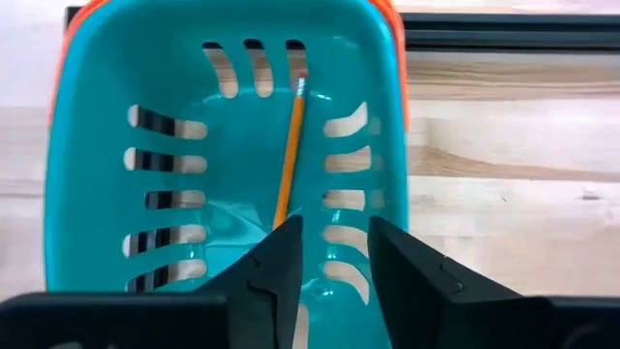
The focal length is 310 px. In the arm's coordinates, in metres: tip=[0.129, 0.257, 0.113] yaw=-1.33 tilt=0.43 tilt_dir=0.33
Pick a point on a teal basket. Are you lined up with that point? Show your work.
Teal basket: at (97, 115)
Spot straight below the gripper: (333, 215)
Offset right in the image ≈ -0.124 m
Offset up in the image ≈ 0.055 m
Image right, in the arm's axes = (cos(yaw), sin(yaw)) = (cos(-1.33), sin(-1.33)) = (0.238, -0.971)
Image up, in the arm's axes = (-sin(yaw), cos(yaw)) = (0.971, 0.238)
Move = offset right · image right + offset up · image up = -0.124 · (0.238, -0.971) + 0.055 · (0.971, 0.238) = (0.024, 0.133) m
Goal = tip + move = (0.129, 0.257) + (0.024, 0.133) = (0.153, 0.390) m
Length of the move = √(0.024² + 0.133²) = 0.135 m
Lined up (within 0.02 m)? 0.135 ≥ 0.02, so no
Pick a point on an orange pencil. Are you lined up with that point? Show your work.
Orange pencil: at (290, 155)
Spot straight below the gripper: (333, 215)
Offset right in the image ≈ -0.032 m
Offset up in the image ≈ 0.045 m
Image right, in the arm's axes = (cos(yaw), sin(yaw)) = (cos(-1.33), sin(-1.33)) = (0.238, -0.971)
Image up, in the arm's axes = (-sin(yaw), cos(yaw)) = (0.971, 0.238)
Move = offset right · image right + offset up · image up = -0.032 · (0.238, -0.971) + 0.045 · (0.971, 0.238) = (0.036, 0.042) m
Goal = tip + move = (0.129, 0.257) + (0.036, 0.042) = (0.165, 0.299) m
Length of the move = √(0.036² + 0.042²) = 0.055 m
Lined up (within 0.02 m)? 0.055 ≥ 0.02, so no
